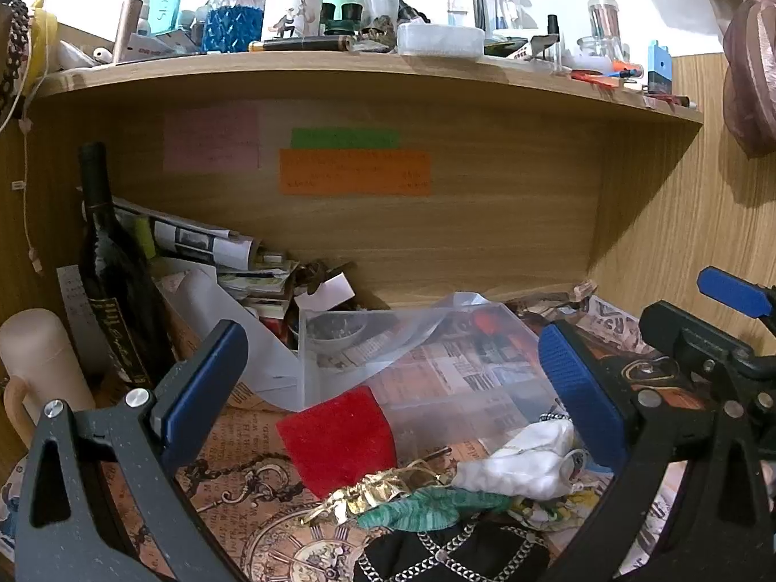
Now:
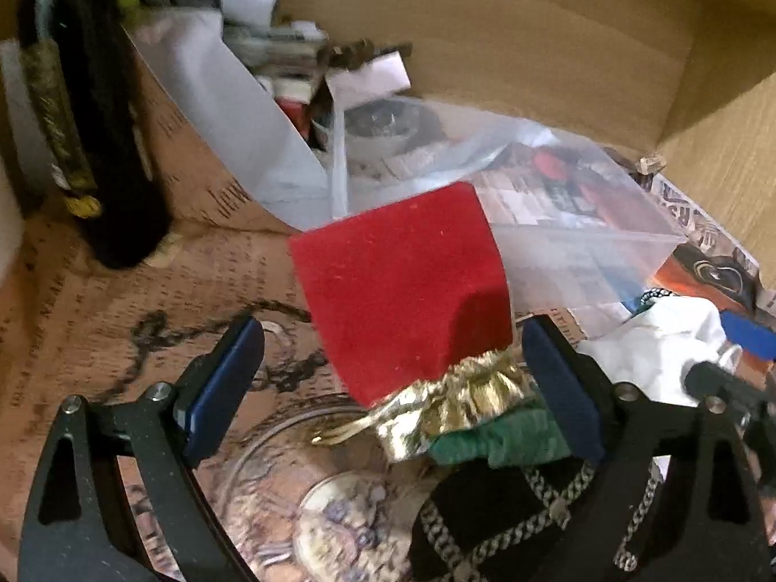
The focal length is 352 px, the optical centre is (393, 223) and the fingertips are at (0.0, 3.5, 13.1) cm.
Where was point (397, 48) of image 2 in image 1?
[342, 267]
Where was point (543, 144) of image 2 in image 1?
[479, 307]
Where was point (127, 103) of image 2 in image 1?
[165, 331]
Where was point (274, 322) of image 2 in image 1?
[276, 464]
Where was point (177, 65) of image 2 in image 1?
[191, 304]
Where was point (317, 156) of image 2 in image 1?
[296, 355]
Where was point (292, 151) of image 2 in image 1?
[277, 354]
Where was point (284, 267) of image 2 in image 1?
[279, 433]
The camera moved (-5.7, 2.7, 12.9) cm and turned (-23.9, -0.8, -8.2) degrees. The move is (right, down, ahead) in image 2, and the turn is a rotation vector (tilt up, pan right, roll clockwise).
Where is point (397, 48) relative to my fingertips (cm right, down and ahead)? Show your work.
Same point in image 1: (342, 267)
Lens distortion: too large to triangulate
Depth by eye ~ 30.6 cm
Right of the camera ~ 0.4 cm
Down from the camera ~ -16.7 cm
Offset = (right, down, depth) - fingertips = (0.4, -16.7, 30.6) - (0.0, 3.5, 13.1) = (0.4, -20.2, 17.5) cm
Is that point where the fingertips would close? no
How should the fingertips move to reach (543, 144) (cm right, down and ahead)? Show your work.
Same point in image 1: (479, 307)
Lens distortion: too large to triangulate
Depth by eye ~ 32.1 cm
Right of the camera ~ 14.9 cm
Down from the camera ~ -7.8 cm
Offset = (right, down, depth) - fingertips = (14.9, -7.8, 32.1) - (0.0, 3.5, 13.1) = (14.9, -11.3, 19.0) cm
Is that point where the fingertips would close? no
